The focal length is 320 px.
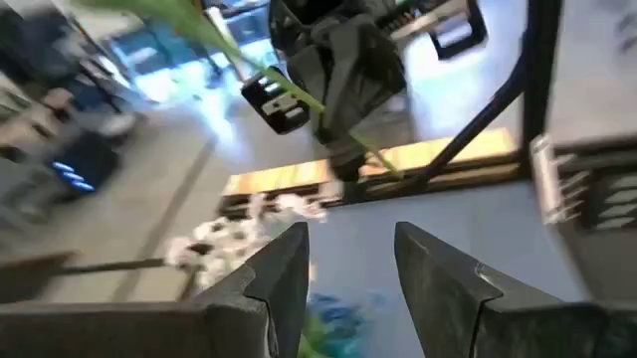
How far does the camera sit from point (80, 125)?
318.1cm

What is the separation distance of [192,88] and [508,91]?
190.29 inches

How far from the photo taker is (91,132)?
3.214 m

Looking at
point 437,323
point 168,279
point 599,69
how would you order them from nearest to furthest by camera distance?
1. point 437,323
2. point 168,279
3. point 599,69

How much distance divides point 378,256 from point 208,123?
10.982 feet

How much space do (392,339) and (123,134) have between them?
165.85 inches

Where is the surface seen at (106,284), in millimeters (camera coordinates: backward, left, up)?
(-2096, 1419, -676)

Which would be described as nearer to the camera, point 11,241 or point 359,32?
point 359,32

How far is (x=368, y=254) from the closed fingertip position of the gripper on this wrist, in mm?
559

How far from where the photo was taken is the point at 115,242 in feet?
7.952

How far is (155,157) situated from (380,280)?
3345mm

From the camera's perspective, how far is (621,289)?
1.553 feet

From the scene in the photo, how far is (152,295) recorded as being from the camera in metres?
1.889

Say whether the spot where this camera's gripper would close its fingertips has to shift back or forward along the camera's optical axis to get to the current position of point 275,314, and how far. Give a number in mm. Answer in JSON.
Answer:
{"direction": "back", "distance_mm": 47}

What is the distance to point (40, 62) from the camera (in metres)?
3.075

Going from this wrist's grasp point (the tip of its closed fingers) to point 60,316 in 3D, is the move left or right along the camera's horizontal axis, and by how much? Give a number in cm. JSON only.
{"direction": "left", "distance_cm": 3.9}

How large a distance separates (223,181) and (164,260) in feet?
2.495

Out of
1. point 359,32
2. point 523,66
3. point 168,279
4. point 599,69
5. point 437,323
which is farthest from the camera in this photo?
point 599,69

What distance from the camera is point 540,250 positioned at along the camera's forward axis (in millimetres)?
544

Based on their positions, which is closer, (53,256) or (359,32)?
(359,32)

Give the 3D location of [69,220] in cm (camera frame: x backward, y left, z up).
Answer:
(-288.9, 229.0, -34.5)

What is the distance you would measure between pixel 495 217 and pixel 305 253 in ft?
2.067

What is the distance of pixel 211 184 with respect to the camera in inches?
103.76

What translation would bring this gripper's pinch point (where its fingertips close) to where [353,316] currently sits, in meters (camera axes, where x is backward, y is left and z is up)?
(-0.442, -0.045, -0.212)

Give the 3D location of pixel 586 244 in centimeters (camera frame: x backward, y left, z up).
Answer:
(-54.1, -45.0, -10.5)

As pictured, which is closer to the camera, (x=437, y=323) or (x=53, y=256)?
(x=437, y=323)

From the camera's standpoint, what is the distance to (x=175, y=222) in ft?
7.834
